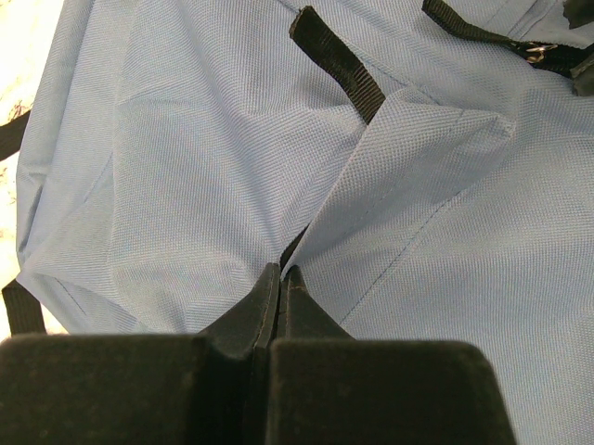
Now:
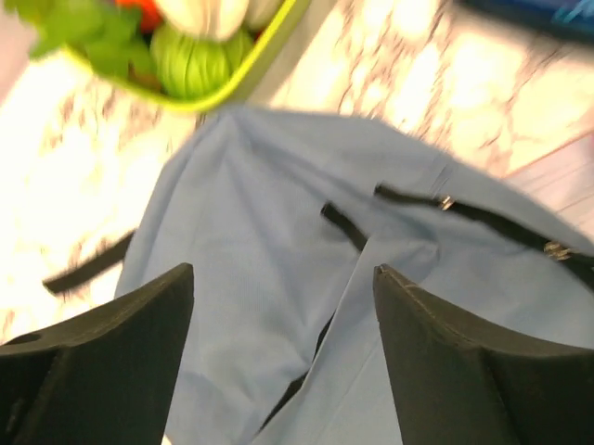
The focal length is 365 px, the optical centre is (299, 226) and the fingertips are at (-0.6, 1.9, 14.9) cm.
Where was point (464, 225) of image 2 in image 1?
[563, 95]
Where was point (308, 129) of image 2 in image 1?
out of view
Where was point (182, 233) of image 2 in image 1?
[106, 86]
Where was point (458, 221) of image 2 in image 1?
[556, 86]
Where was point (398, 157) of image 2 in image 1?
out of view
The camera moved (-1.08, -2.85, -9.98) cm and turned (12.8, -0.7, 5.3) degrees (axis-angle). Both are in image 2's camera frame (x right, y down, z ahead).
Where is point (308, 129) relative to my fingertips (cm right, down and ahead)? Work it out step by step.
In image 1: out of view, so can't triangulate
Depth ~ 30.1 cm
Right of the camera = (x - centre x) * depth / focal length = (308 - 299) * 30.1 / 365 = 0.7 cm
Down from the camera = (y - centre y) * depth / focal length = (129 - 226) * 30.1 / 365 = -8.0 cm
Offset = (right, down, depth) - fingertips = (0.7, -8.0, 30.1) - (-0.6, 1.9, 14.9) = (1.3, -9.9, 15.2) cm
Between the fingers? no
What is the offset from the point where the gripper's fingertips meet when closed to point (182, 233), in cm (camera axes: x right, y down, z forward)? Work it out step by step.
In image 1: (106, 86)
Lens distortion: small
Corrected for the turn = (106, 86) rotated by (-12.8, 0.7, -5.3) degrees = (114, 191)
Disparity in x = 114 - 182 = -68 px
Pixels from centre = 114 - 299 = -185 px
Depth = (focal length * move right - pixels from centre * move ahead) / disparity = (365 * (-1.08) - (-185) * (-9.98)) / (-68) = (-394.2 - 1846.3) / (-68) = -2240.5 / (-68) = 32.9 cm
Right of the camera = (x - centre x) * depth / focal length = (182 - 299) * 32.9 / 365 = -10.5 cm
Down from the camera = (y - centre y) * depth / focal length = (233 - 226) * 32.9 / 365 = 0.6 cm
Offset = (right, down, depth) - fingertips = (-10.5, 0.6, 32.9) - (-0.6, 1.9, 14.9) = (-9.9, -1.3, 18.0) cm
Between the fingers? no
